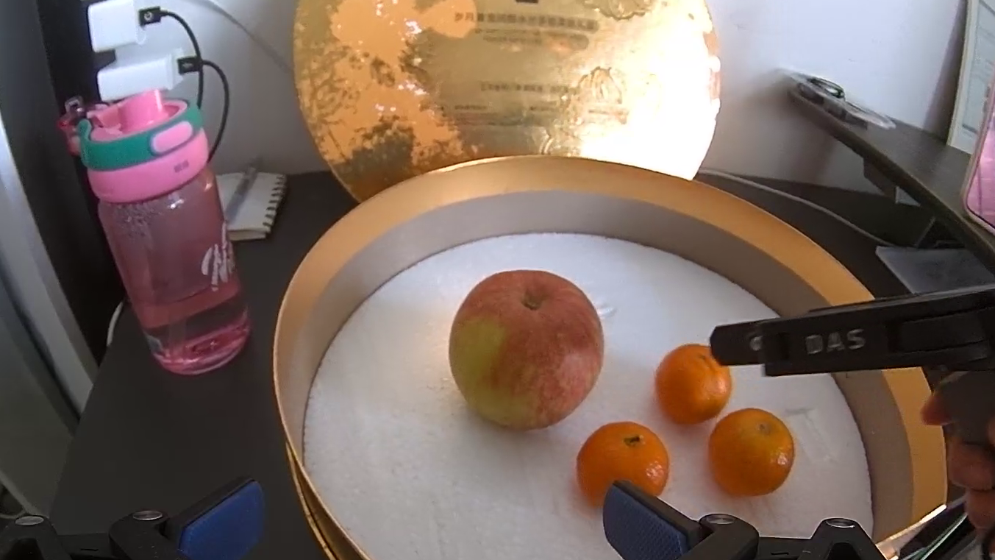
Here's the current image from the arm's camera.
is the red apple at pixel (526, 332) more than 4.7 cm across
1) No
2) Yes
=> 2
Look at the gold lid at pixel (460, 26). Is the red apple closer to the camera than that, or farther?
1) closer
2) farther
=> 1
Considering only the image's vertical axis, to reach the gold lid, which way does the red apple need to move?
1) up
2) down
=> 1
